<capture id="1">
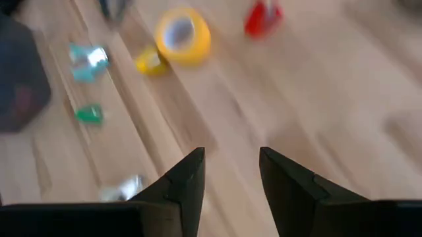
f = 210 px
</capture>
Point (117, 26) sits thirty-one centimetres from the camera.
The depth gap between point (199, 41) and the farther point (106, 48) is eight centimetres.
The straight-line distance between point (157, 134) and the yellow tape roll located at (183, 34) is thirteen centimetres.
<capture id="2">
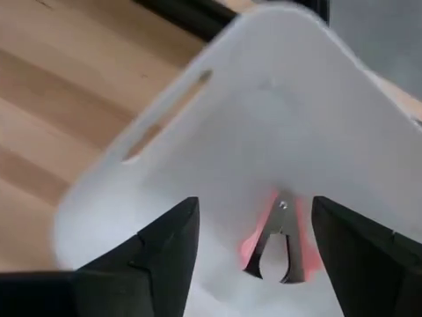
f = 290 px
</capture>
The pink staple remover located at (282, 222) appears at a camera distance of eighteen centimetres.
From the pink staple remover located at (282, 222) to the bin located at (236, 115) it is eight centimetres.
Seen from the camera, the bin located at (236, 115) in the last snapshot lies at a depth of eighteen centimetres.
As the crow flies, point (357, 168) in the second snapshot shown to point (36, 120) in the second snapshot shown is twenty-one centimetres.
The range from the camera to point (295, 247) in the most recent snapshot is eighteen centimetres.
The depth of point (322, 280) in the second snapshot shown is eighteen centimetres.
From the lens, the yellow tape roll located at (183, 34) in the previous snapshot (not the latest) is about twenty-seven centimetres away.
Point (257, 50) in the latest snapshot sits fourteen centimetres from the camera.
